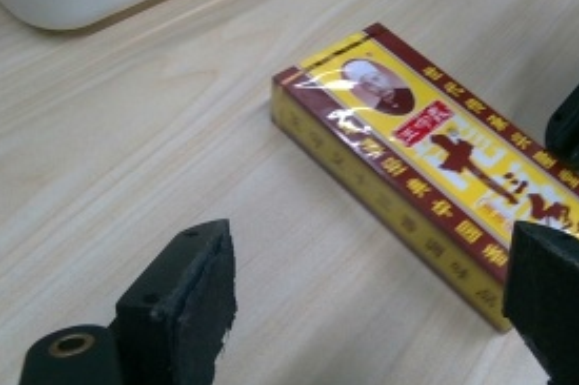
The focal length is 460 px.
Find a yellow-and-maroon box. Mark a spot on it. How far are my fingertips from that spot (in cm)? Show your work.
Where the fingertips would meet: pixel (372, 249), depth ≈ 11.2 cm
Yellow-and-maroon box: pixel (430, 156), depth ≈ 15.9 cm
Ahead = object depth - fingertip depth = 15.9 - 11.2 = 4.7 cm
Right of the fingertips ≈ 2.5 cm
Down from the fingertips ≈ -2.9 cm
Straight-line distance = √(ahead² + right² + down²) = √(4.7² + 2.5² + (-2.9)²) = 6.1 cm
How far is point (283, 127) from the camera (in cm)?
18.3
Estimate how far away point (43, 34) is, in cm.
19.3
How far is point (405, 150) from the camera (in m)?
0.159
